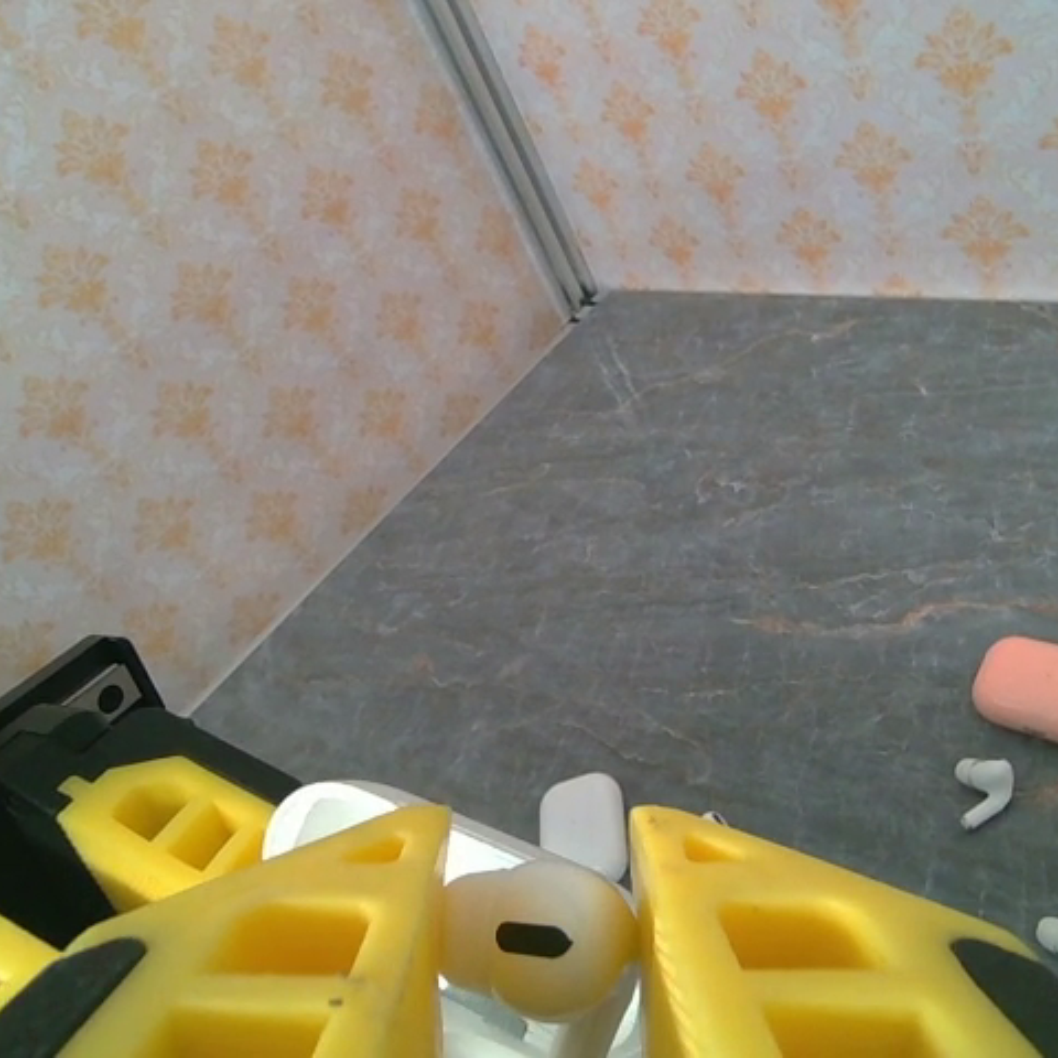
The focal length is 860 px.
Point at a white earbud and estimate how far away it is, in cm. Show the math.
Location: (992, 776)
Opposite edges: (984, 761), (984, 823)
Size in pixels = 823 − 761 = 62 px
Physical size ≈ 2.5 cm
Distance from the camera = focal length × physical size / size in pixels = 860 × 2.5 / 62 = 34.7 cm
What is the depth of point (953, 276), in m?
0.645
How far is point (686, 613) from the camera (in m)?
0.521
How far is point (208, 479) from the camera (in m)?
0.730
